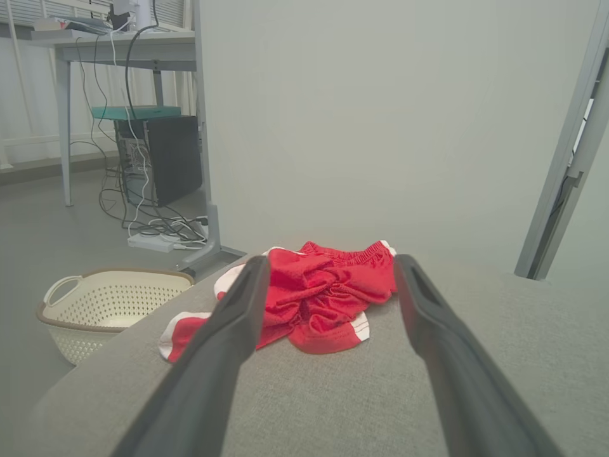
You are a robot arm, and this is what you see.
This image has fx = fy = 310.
Q: How far into the scene is the point at x=80, y=204, counting from the camera? [cm] Tell me briefly.
A: Approximately 178.3cm.
Q: between the point at x=198, y=65 and the point at x=526, y=91 which is further from camera
Tell me briefly.
A: The point at x=198, y=65, by depth.
Q: From where this photo was taken, how far away is the point at x=264, y=416? [cm] Tell me briefly.
A: Roughly 23.2cm.
Q: What depth would a depth sensor at the camera report for the point at x=238, y=26? [cm] Tell me briefly.
A: Maybe 87.9cm.
Q: Taking depth into account, what's the distance between the point at x=238, y=26 and the point at x=550, y=88? [cm] Answer in a sentence.
A: I'd say 77.7cm.
Q: What is the depth value of the point at x=571, y=318? [cm] Tell me briefly.
A: About 32.9cm from the camera.
Q: Let me know the depth of the point at x=550, y=88. [cm] Tell me briefly.
A: Somewhere near 57.4cm.
